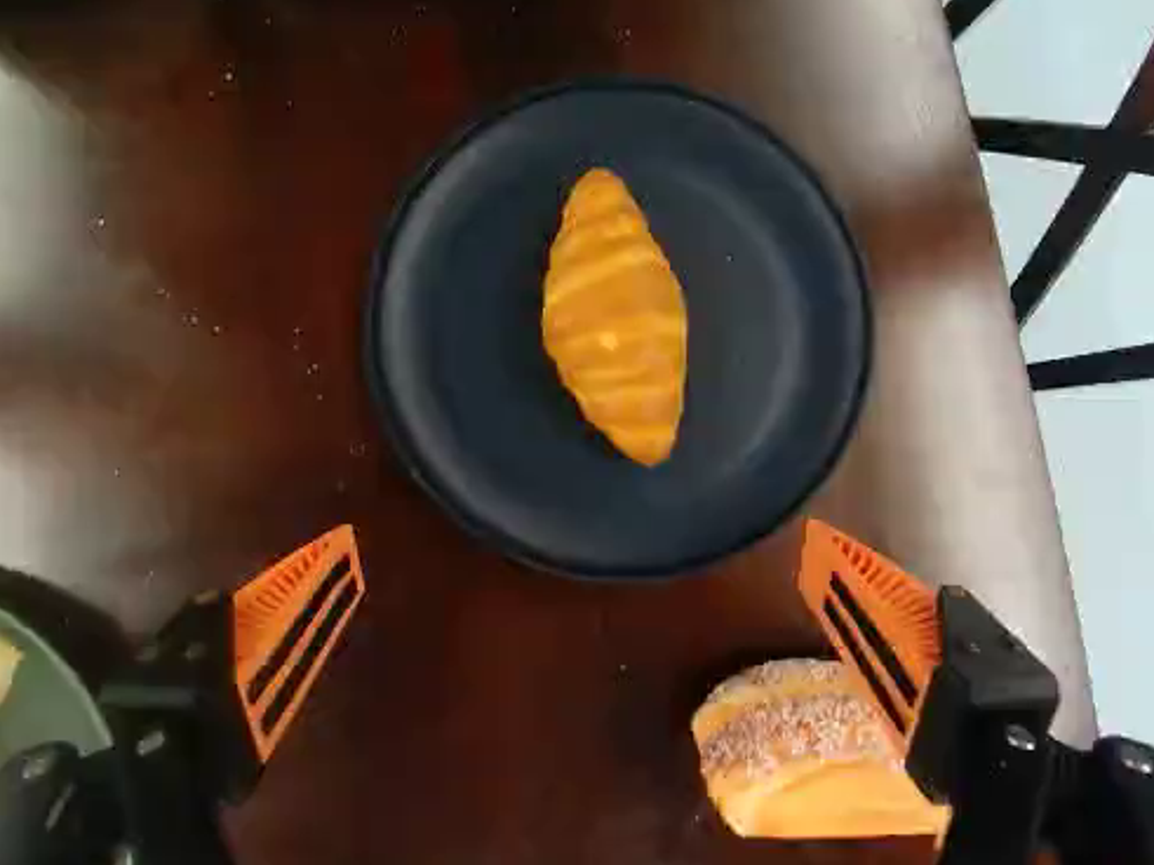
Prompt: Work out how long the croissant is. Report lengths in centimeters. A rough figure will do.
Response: It comes to about 13 cm.

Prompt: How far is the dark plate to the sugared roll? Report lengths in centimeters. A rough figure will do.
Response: Somewhere around 25 cm.

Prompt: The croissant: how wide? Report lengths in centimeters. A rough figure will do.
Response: Maybe 7 cm.

